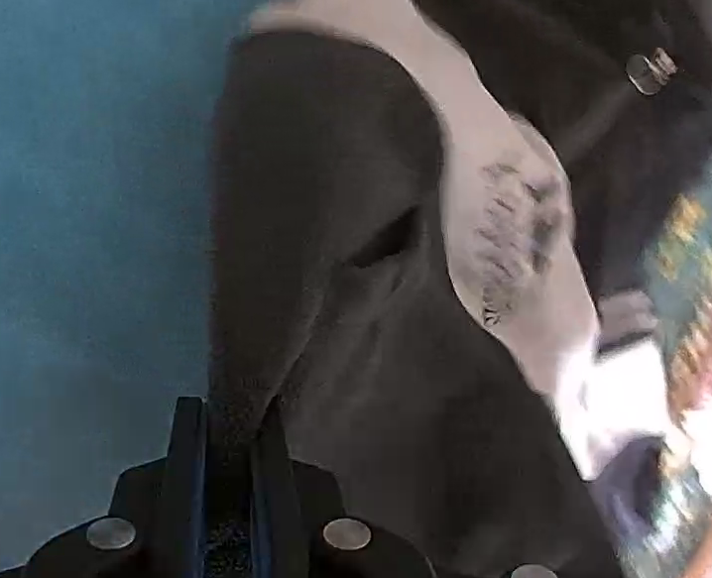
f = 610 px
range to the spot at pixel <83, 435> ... 28.7 cm
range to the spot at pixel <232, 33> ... 28.5 cm
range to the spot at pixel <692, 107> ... 37.9 cm
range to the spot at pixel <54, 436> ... 27.8 cm
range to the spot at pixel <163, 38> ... 26.5 cm
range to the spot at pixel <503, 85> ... 33.3 cm
